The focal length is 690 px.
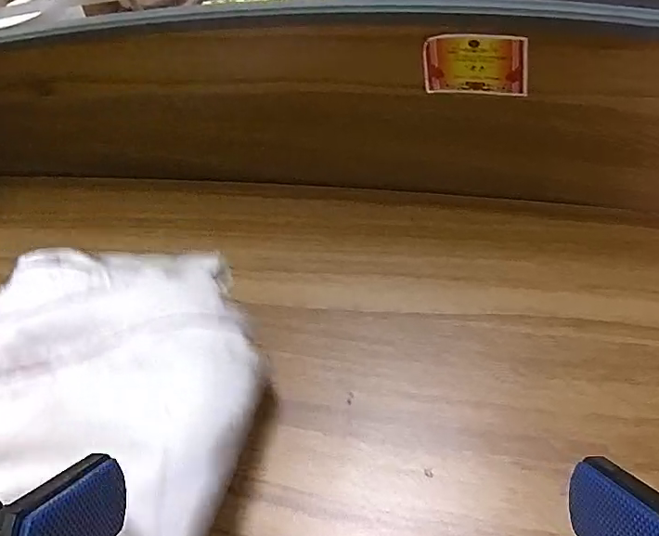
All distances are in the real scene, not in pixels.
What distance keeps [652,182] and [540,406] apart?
176 mm

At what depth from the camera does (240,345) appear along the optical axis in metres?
0.343

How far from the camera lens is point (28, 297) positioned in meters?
0.367

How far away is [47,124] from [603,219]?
1.352 feet

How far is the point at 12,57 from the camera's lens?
46.8cm

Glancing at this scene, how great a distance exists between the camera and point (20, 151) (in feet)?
1.750

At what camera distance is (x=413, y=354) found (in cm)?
36.5

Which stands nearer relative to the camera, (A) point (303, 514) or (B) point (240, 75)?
(A) point (303, 514)

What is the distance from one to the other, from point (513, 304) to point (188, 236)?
216mm

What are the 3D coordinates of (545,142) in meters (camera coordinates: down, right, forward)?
(-0.079, 0.132, 0.411)

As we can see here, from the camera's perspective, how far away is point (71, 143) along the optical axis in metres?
0.514

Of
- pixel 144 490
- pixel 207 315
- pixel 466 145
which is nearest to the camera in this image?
pixel 144 490

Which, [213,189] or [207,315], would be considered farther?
[213,189]

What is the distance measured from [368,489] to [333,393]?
59 millimetres

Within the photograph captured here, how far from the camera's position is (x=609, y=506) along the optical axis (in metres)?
0.105

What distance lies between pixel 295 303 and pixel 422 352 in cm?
8.2

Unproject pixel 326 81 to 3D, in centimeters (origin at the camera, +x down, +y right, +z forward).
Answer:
(-11.6, -0.3, 42.1)

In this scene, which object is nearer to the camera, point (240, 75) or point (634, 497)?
point (634, 497)

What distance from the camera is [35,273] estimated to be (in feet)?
1.243

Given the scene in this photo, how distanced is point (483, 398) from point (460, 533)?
74mm

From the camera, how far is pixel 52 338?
14.01 inches

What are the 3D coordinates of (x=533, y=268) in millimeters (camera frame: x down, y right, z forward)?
(-1, 119, 396)

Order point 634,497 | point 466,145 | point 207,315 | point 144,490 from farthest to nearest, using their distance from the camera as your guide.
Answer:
point 466,145 > point 207,315 > point 144,490 > point 634,497
